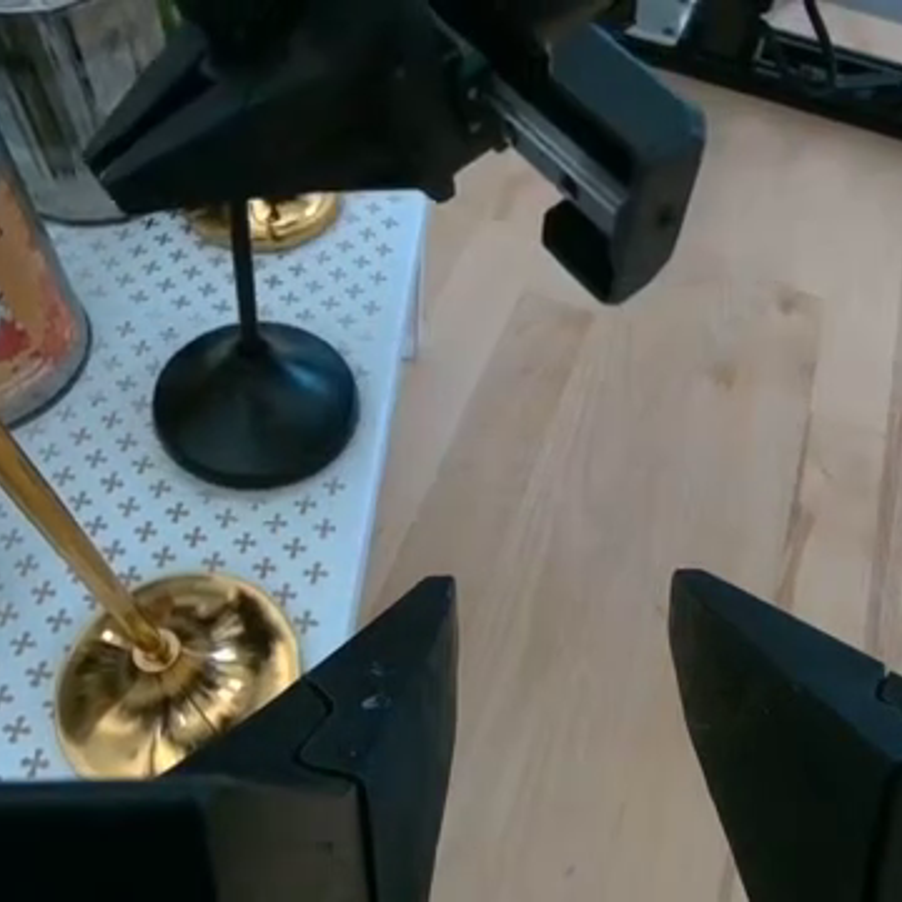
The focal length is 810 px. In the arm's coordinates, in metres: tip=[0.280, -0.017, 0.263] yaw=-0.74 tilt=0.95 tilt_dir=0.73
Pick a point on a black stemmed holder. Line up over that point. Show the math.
Black stemmed holder: pixel (256, 399)
Spot straight below the gripper: (417, 874)
Error right in the picture: about -0.068 m
Error up in the picture: about 0.116 m
Picture right, in the arm's axes = (cos(yaw), sin(yaw)) = (cos(-0.74), sin(-0.74)) = (0.738, -0.674)
Picture up, in the arm's axes = (-sin(yaw), cos(yaw)) = (0.674, 0.738)
Move = error right * picture right + error up * picture up = -0.068 * (0.738, -0.674) + 0.116 * (0.674, 0.738) = (0.028, 0.131) m
Target = tip + move = (0.280, -0.017) + (0.028, 0.131) = (0.308, 0.114) m
Length of the move = sqrt(0.028^2 + 0.131^2) = 0.134 m
Lined up before the move (within 0.02 m)? 0.134 >= 0.02, so no
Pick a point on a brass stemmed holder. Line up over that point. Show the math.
Brass stemmed holder: pixel (176, 665)
Spot straight below the gripper: (417, 874)
Error right in the picture: about -0.076 m
Error up in the picture: about 0.030 m
Picture right, in the arm's axes = (cos(yaw), sin(yaw)) = (cos(-0.74), sin(-0.74)) = (0.738, -0.674)
Picture up, in the arm's axes = (-sin(yaw), cos(yaw)) = (0.674, 0.738)
Move = error right * picture right + error up * picture up = -0.076 * (0.738, -0.674) + 0.030 * (0.674, 0.738) = (-0.036, 0.073) m
Target = tip + move = (0.280, -0.017) + (-0.036, 0.073) = (0.244, 0.056) m
Length of the move = sqrt((-0.036)^2 + 0.073^2) = 0.081 m
Lined up before the move (within 0.02 m)? 0.081 >= 0.02, so no
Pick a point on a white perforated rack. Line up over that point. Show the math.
White perforated rack: pixel (352, 284)
Spot straight below the gripper: (417, 874)
Error right in the picture: about -0.044 m
Error up in the picture: about 0.192 m
Picture right, in the arm's axes = (cos(yaw), sin(yaw)) = (cos(-0.74), sin(-0.74)) = (0.738, -0.674)
Picture up, in the arm's axes = (-sin(yaw), cos(yaw)) = (0.674, 0.738)
Move = error right * picture right + error up * picture up = -0.044 * (0.738, -0.674) + 0.192 * (0.674, 0.738) = (0.097, 0.171) m
Target = tip + move = (0.280, -0.017) + (0.097, 0.171) = (0.377, 0.154) m
Length of the move = sqrt(0.097^2 + 0.171^2) = 0.197 m
Lined up before the move (within 0.02 m)? 0.197 >= 0.02, so no
